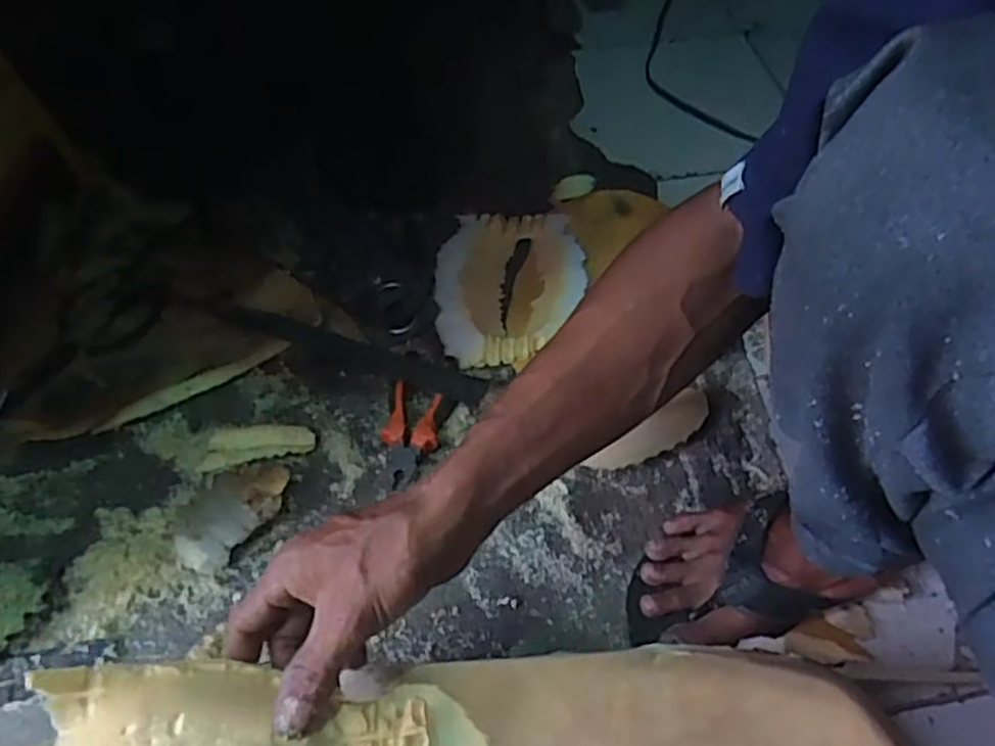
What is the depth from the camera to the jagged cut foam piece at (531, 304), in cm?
78.5
